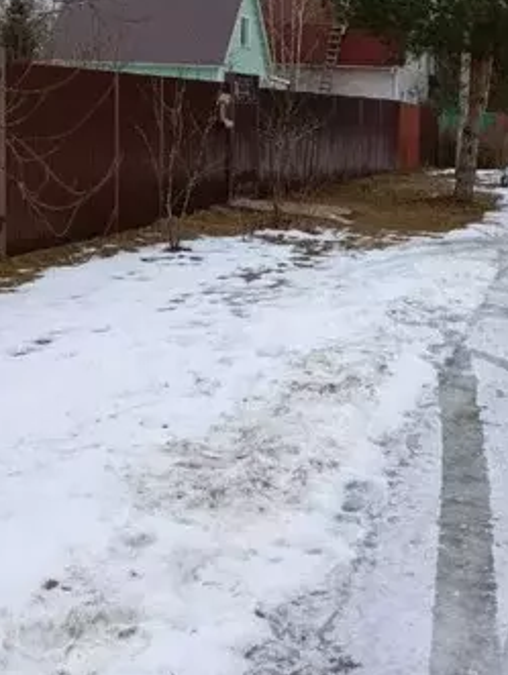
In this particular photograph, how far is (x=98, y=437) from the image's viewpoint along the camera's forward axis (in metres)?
5.29

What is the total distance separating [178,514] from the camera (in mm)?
4462

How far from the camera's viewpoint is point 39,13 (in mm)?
7375

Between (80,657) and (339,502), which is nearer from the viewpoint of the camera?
(80,657)

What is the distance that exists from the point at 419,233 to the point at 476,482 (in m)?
9.83

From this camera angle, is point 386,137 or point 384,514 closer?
point 384,514

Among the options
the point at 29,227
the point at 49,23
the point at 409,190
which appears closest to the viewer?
the point at 49,23

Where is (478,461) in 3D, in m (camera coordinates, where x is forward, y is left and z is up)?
(5.33, -1.12, -0.62)

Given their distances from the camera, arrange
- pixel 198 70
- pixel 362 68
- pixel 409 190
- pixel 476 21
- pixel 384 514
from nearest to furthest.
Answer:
pixel 384 514
pixel 476 21
pixel 409 190
pixel 198 70
pixel 362 68

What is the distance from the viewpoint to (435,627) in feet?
12.2

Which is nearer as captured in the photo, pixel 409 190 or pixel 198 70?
pixel 409 190

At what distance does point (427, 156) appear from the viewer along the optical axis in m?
29.8

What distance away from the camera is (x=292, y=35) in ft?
141

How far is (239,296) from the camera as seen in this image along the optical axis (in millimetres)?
9044

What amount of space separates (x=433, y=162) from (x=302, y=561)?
1081 inches

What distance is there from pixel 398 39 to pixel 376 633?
47.8 feet

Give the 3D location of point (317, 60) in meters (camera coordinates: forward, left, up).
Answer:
(42.81, -2.56, 11.31)

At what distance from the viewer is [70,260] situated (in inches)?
420

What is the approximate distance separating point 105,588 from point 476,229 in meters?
12.2

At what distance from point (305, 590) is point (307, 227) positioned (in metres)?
10.8

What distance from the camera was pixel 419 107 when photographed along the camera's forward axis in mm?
28523

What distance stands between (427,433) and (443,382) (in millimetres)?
1061

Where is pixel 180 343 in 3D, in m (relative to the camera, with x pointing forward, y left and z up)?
(7.26, 0.48, -0.03)
